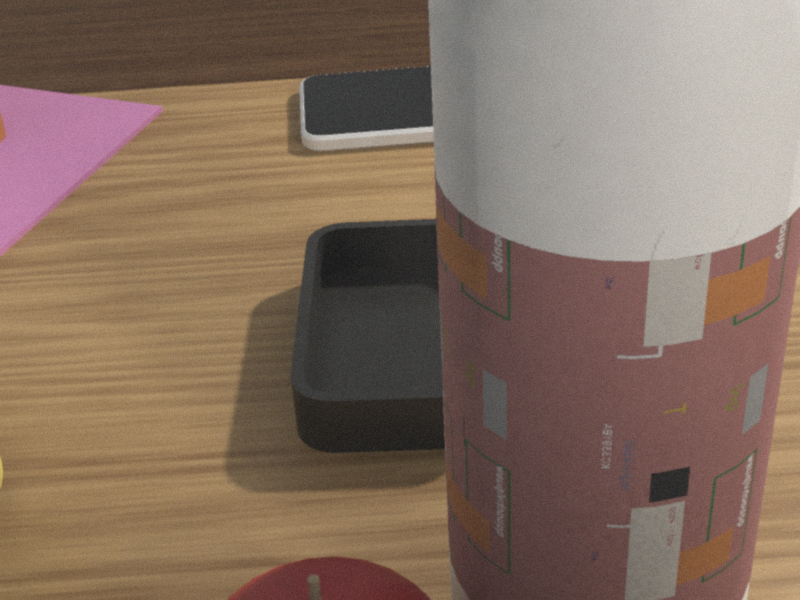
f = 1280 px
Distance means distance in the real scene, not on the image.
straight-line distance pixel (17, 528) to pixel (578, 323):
22.7 centimeters
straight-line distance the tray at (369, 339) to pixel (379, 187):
11.6 centimeters
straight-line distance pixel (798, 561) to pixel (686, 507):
11.9 centimeters
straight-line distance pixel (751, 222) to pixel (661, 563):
8.4 centimeters
